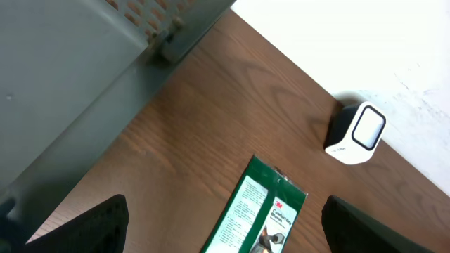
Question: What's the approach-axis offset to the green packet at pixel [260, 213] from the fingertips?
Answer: Around 22.6cm forward.

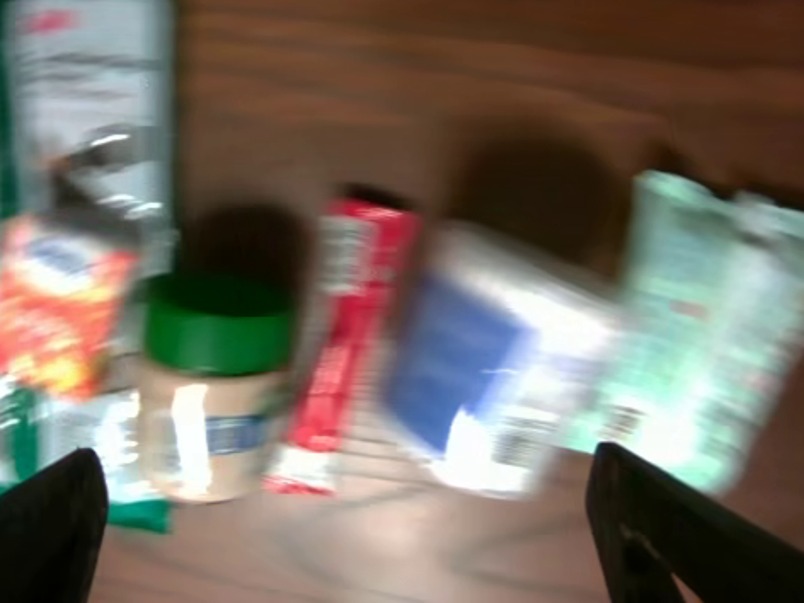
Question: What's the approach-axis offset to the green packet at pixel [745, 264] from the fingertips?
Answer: Around 12.7cm forward.

